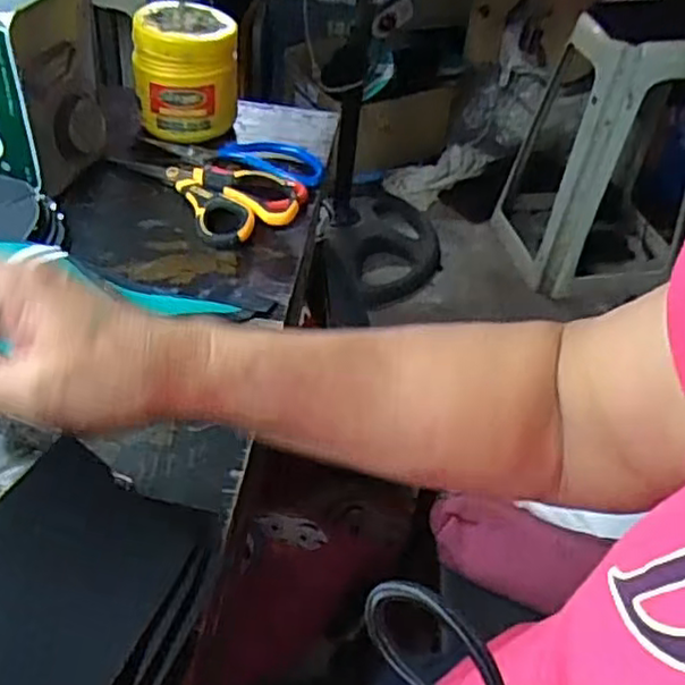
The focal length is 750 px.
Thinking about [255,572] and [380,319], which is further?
[380,319]

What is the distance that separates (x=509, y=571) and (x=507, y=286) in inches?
45.08

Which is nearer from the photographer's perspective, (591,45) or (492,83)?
(591,45)

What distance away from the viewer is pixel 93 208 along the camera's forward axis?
1.980 feet

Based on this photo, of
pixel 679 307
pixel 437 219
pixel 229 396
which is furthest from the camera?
pixel 437 219

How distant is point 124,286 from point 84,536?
23.4 cm

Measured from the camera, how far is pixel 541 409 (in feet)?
1.186

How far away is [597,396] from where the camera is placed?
1.121ft

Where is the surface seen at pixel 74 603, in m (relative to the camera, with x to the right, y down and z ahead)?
(-0.113, 0.111, 0.309)

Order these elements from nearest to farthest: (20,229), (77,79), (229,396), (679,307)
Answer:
(679,307), (229,396), (20,229), (77,79)

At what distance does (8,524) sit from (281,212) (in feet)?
1.123

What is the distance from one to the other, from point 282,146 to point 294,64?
141.3cm

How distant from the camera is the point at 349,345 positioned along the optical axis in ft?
1.134

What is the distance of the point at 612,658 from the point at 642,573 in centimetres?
2.5

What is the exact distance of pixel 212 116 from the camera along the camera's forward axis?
678mm

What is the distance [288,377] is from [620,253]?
166.5cm

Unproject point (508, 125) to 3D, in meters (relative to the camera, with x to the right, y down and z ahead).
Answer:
(0.411, -0.543, 1.924)

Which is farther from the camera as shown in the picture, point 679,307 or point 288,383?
point 288,383

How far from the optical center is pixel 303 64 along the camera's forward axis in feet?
6.575

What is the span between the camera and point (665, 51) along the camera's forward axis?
4.530 ft

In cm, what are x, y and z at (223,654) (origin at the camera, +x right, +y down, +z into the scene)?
(-9.3, 24.3, 57.8)

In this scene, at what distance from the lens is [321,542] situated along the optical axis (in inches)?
27.65

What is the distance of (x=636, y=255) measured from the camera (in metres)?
1.831
